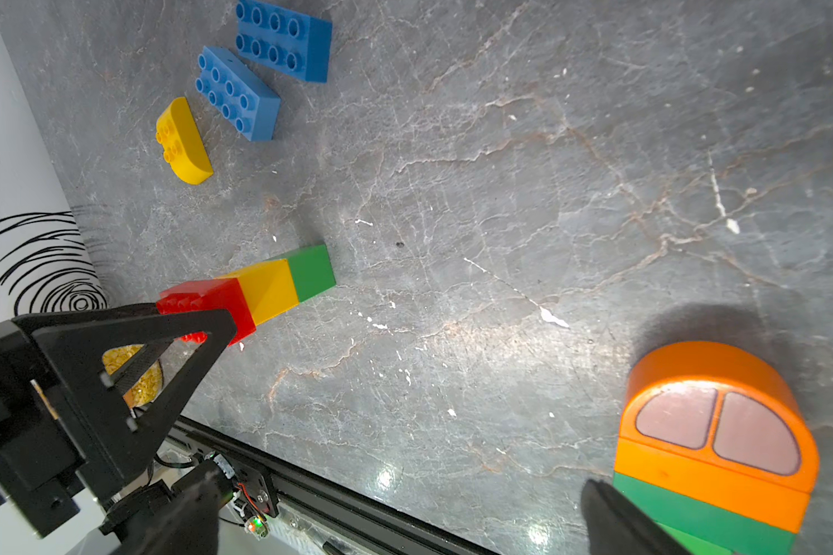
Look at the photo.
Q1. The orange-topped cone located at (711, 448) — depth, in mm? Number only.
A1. 155

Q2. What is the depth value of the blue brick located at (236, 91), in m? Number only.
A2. 0.261

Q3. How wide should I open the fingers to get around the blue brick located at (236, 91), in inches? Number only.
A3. 1.4

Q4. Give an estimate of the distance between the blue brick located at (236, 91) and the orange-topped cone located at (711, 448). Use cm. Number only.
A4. 32.7

